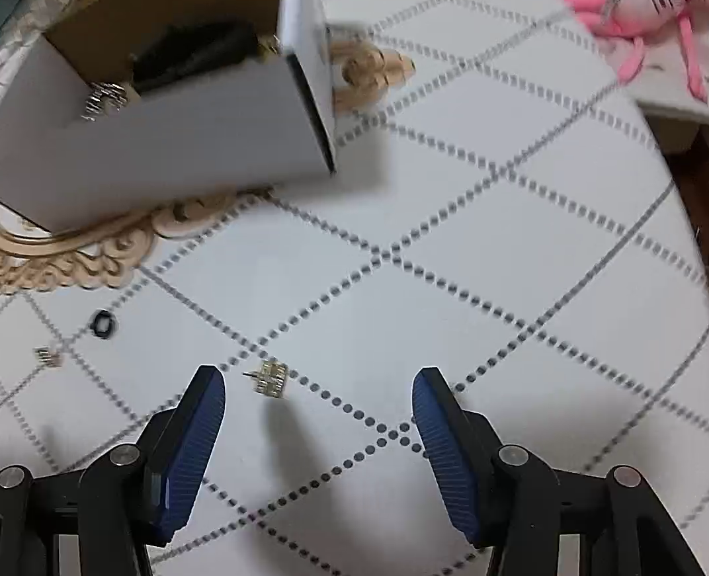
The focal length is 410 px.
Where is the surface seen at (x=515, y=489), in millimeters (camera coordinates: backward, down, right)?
(-69, 39, 32)

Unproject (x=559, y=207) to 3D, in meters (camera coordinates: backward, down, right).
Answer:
(-0.151, -0.032, 0.085)

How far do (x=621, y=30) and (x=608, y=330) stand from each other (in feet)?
2.141

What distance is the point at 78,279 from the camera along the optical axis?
6.92 inches

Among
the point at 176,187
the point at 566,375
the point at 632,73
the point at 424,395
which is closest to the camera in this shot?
the point at 424,395

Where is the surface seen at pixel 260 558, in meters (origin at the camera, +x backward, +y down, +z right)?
(-0.127, 0.103, -0.033)

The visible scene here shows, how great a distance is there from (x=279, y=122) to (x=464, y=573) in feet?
0.573

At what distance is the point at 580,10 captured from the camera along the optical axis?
46.6 cm

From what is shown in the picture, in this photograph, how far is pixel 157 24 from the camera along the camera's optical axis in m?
0.178

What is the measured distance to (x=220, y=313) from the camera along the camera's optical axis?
159 millimetres

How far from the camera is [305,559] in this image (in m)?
0.126

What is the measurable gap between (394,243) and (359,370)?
5.0 centimetres

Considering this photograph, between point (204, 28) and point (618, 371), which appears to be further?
point (204, 28)

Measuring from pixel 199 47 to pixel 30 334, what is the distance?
187 millimetres

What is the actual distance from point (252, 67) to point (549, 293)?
0.423 feet

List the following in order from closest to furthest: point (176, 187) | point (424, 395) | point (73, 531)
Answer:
point (73, 531) < point (424, 395) < point (176, 187)

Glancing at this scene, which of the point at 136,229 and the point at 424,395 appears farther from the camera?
the point at 136,229

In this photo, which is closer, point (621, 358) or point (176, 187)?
point (621, 358)

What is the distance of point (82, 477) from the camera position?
0.205 ft

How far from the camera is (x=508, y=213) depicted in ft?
0.503

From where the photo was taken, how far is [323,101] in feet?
0.481

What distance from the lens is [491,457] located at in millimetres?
79

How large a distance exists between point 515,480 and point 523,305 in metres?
0.084
